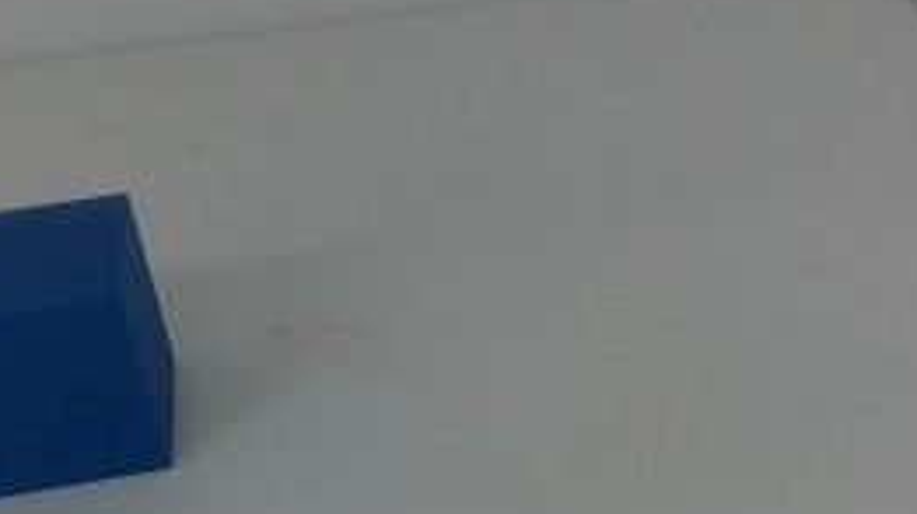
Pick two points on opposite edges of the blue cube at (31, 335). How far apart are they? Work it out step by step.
Real size ≈ 6.9 cm
Edge pixels: (9, 212), (58, 487)
Size in pixels = √((58 − 9)² + (487 − 212)²) = 279 px
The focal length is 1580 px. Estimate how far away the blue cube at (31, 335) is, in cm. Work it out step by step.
Distance from the camera = focal length × real size / size in pixels = 1580 × 6.9 / 279 = 39.1 cm
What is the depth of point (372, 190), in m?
0.502
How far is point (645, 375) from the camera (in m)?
0.405
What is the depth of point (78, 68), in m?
0.610
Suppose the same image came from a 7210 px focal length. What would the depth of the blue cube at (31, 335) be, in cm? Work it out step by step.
Distance from the camera = focal length × real size / size in pixels = 7210 × 6.9 / 279 = 178.3 cm
